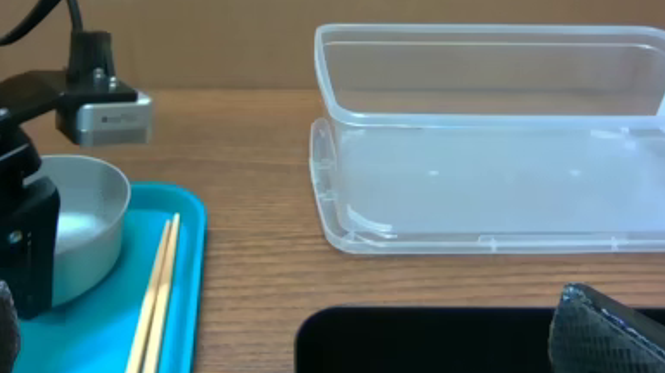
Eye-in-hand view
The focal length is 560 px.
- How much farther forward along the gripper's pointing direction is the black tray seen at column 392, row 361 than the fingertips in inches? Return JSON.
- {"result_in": 5.3}
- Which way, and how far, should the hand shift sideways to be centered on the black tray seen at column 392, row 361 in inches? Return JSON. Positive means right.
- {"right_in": 2.2}
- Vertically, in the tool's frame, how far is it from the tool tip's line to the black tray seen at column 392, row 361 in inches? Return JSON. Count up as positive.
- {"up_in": -6.6}
